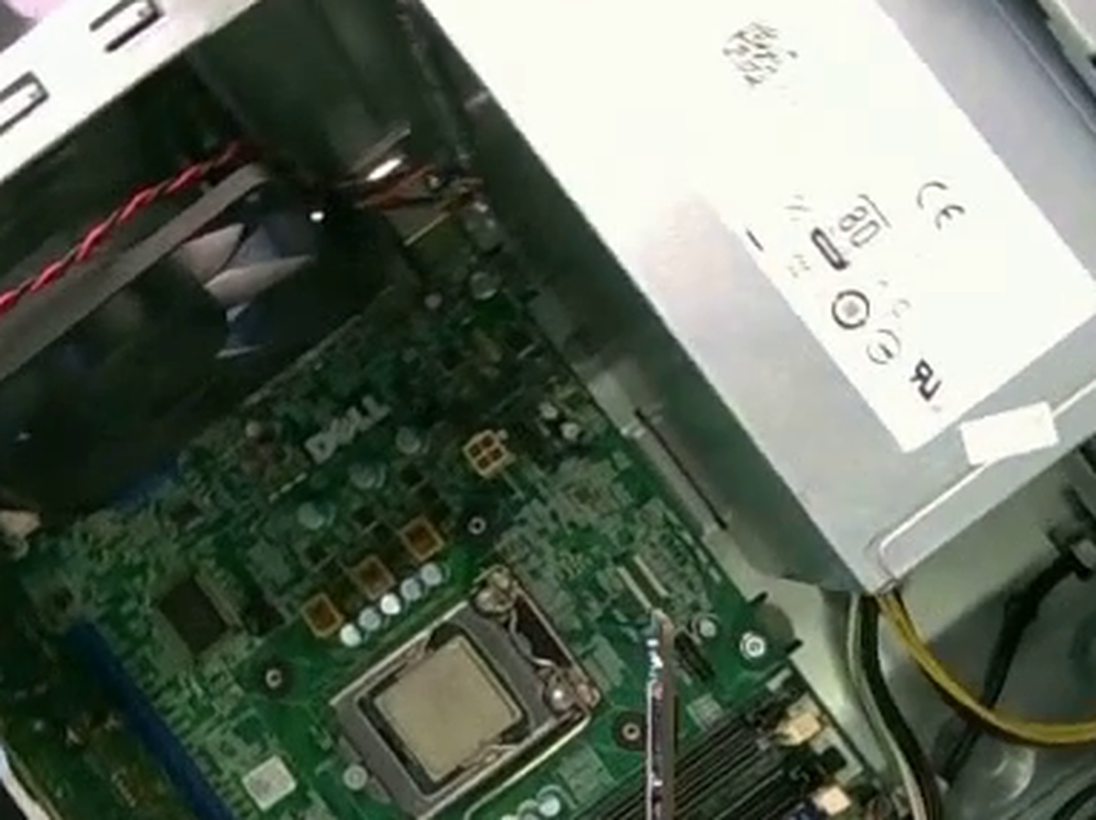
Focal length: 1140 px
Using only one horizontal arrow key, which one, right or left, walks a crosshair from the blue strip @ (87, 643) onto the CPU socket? right
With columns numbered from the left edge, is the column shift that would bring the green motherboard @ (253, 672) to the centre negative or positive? positive
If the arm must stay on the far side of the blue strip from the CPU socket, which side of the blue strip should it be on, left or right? left
